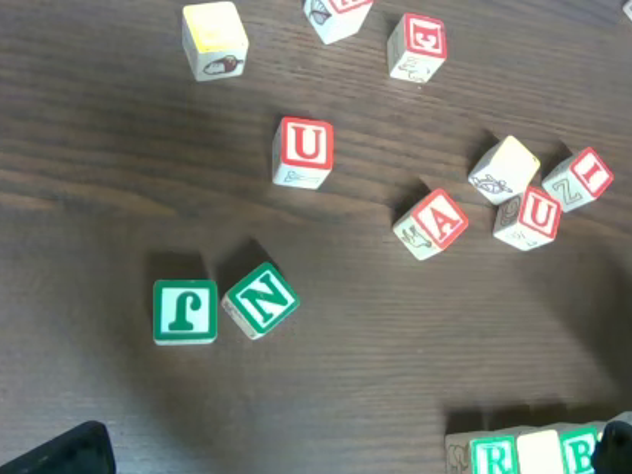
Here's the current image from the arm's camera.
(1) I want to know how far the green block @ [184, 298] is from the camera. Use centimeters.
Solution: Looking through the camera, the green block @ [184, 298] is about 24.9 cm away.
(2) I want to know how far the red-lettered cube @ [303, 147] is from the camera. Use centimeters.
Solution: Looking through the camera, the red-lettered cube @ [303, 147] is about 28.6 cm away.
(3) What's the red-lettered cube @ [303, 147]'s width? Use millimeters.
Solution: From the image, the width of the red-lettered cube @ [303, 147] is estimated at 34 mm.
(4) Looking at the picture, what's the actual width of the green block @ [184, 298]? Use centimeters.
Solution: Side to side, the width of the green block @ [184, 298] is about 3.0 cm.
